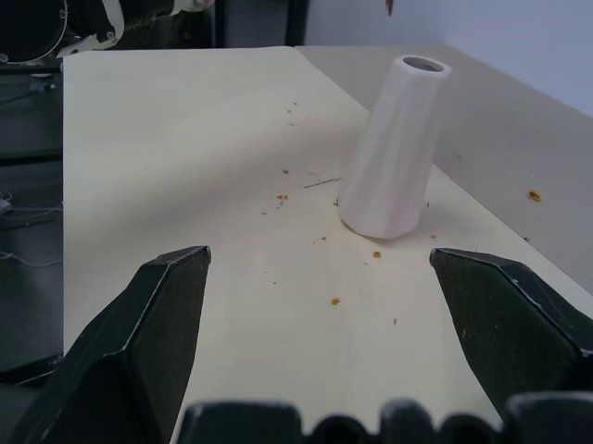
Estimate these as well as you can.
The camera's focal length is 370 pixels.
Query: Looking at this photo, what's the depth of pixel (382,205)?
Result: ~0.307 m.
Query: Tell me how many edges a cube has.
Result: A cube has 12 edges.
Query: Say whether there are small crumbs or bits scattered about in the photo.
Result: Yes, small brownish and orange bits are scattered about.
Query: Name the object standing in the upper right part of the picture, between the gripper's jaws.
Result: It is a white vase with a faceted body.
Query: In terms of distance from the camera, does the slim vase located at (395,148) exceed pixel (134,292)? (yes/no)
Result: Yes.
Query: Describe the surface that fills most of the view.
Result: It is a pale, off-white tabletop.
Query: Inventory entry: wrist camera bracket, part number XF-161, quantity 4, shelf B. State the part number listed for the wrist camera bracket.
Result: The part number listed is XF-161.
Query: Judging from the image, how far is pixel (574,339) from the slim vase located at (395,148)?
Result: ~0.234 m.
